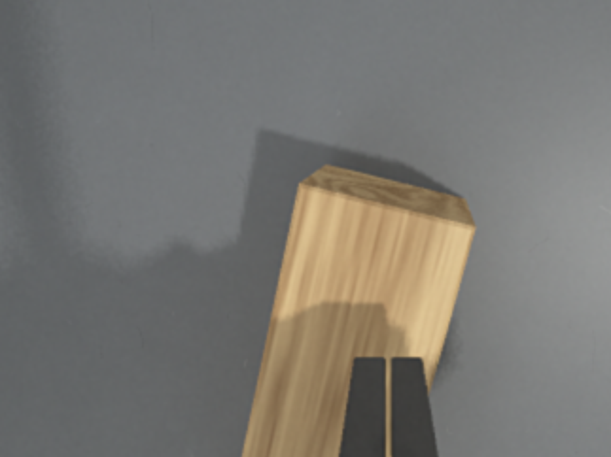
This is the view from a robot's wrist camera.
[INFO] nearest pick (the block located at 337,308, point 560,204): The block located at 337,308.
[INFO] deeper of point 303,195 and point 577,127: Point 577,127.
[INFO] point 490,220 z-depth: 19.5 centimeters.
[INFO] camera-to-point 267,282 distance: 21.2 centimeters.
